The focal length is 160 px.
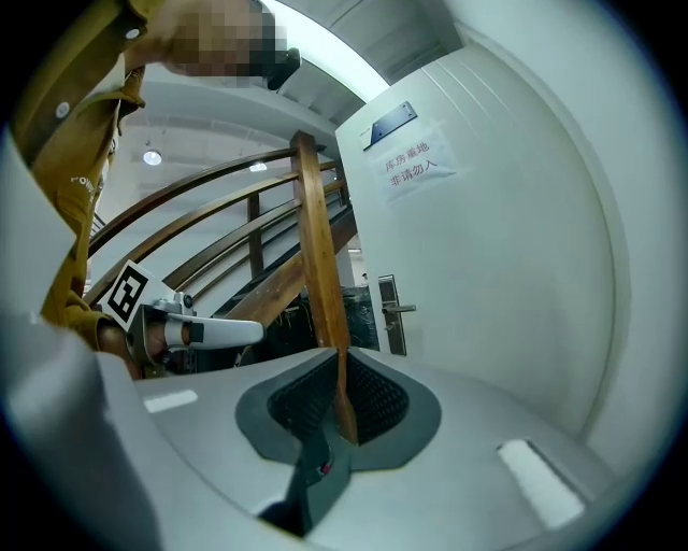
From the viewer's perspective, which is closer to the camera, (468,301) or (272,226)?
(468,301)

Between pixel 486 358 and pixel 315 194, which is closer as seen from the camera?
pixel 486 358

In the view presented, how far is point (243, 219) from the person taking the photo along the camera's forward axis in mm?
2018

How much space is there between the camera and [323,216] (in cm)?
101.3

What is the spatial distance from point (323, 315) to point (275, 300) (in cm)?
28.5

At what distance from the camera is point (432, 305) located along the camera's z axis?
1.747 ft

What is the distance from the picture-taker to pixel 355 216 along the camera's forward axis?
2.437 ft

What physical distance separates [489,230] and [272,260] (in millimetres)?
2329

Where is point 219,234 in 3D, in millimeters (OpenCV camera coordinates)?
(-1622, -497, 1781)

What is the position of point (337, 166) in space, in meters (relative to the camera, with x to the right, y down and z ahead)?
(-0.069, -0.973, 1.336)

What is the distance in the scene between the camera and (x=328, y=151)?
1.30 m

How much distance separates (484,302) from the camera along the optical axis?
0.41m

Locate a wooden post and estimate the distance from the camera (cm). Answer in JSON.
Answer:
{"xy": [317, 268], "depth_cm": 92.5}

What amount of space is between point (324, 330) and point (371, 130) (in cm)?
109.2

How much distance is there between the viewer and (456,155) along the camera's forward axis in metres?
0.42

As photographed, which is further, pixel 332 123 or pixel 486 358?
pixel 332 123

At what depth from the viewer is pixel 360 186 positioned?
703 millimetres

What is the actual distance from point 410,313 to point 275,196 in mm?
2557
